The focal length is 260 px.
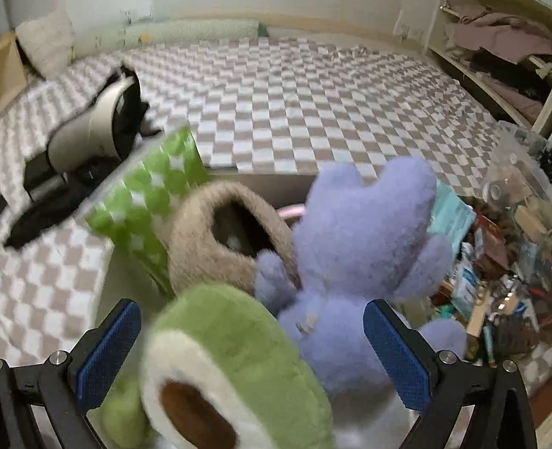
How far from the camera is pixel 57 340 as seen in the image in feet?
0.769

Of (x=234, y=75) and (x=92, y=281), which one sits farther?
(x=234, y=75)

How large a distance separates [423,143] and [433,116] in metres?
0.191

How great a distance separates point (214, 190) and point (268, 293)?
0.353 feet

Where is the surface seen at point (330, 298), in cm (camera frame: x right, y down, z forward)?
(3.8, 5.0, 17.2)

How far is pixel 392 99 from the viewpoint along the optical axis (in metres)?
0.669

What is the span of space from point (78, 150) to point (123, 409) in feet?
1.413

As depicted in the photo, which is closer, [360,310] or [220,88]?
[360,310]

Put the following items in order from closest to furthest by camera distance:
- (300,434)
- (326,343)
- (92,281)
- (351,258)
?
(300,434) → (326,343) → (351,258) → (92,281)

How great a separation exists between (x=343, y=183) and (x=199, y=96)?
525 mm

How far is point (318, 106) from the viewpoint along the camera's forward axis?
0.596m

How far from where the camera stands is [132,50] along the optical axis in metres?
0.806

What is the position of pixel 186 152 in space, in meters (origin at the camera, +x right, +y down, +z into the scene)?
(-0.086, -0.071, 0.240)

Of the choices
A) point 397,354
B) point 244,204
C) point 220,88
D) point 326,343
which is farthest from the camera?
point 220,88

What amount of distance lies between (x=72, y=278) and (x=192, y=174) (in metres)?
0.255

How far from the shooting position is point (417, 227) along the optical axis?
17.2 centimetres

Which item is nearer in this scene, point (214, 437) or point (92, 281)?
point (214, 437)

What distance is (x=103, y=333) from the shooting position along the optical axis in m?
0.071

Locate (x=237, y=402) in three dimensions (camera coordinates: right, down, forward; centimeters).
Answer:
(-1.9, 9.7, 11.7)

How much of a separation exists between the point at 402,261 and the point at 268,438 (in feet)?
0.476

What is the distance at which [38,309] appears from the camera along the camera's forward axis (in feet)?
0.827

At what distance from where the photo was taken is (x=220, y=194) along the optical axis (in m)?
0.238

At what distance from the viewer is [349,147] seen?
1.679 feet
